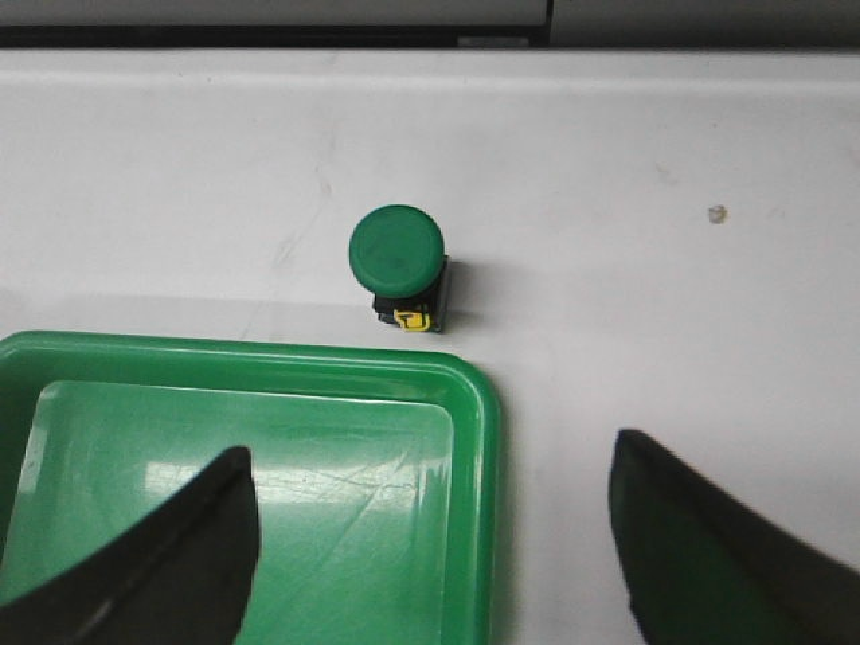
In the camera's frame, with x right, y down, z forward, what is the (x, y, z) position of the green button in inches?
(-0.5, -1.0, 10.3)
